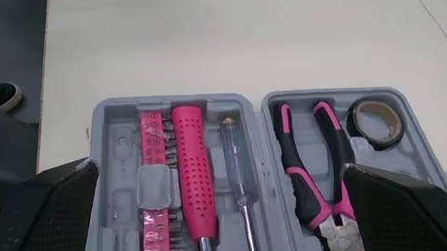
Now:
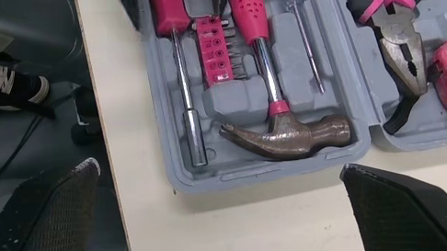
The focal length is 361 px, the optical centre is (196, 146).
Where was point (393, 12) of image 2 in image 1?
[340, 224]
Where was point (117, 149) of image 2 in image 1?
out of view
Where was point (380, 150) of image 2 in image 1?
out of view
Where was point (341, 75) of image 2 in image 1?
out of view
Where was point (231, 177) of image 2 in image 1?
out of view
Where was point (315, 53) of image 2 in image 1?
out of view
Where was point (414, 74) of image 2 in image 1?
out of view
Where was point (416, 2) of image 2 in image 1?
hidden
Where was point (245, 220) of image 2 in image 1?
out of view
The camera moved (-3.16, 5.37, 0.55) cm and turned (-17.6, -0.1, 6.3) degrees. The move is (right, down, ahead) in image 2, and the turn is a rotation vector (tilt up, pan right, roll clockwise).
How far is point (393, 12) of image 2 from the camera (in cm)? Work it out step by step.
Same point in image 1: (340, 224)
Lens distortion: small
With the camera's turn undone = (340, 224) rotated by (17.6, 0.1, -6.3) degrees = (341, 96)
Shift in y = 96 - 12 = 84 px
Pixels from centre = 96 - 146 = -50 px
Depth = (focal length * move down - pixels from centre * move ahead) / shift = (361 * 5.37 - (-50) * 0.55) / 84 = (1938.57 - (-27.5)) / 84 = 1966.07 / 84 = 23.4 cm
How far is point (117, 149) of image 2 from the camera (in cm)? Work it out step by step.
Same point in image 1: out of view, so can't triangulate
Depth ~ 21.8 cm
